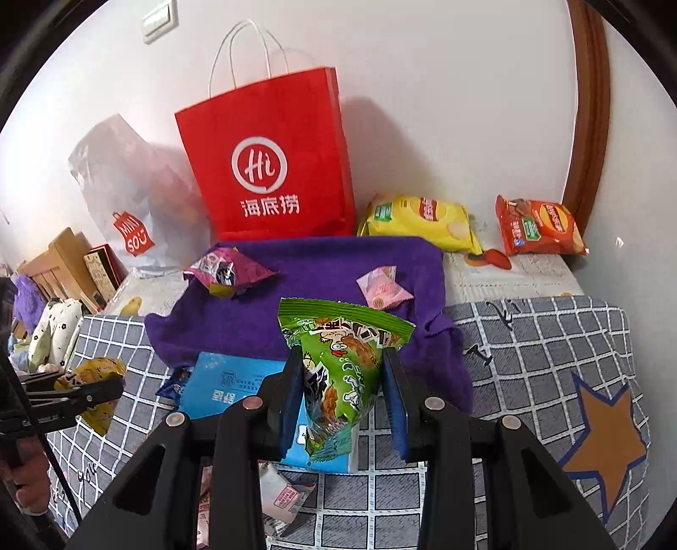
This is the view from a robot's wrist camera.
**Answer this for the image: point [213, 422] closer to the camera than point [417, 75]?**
yes

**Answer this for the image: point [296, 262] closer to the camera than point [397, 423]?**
no

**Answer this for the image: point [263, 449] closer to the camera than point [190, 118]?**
yes

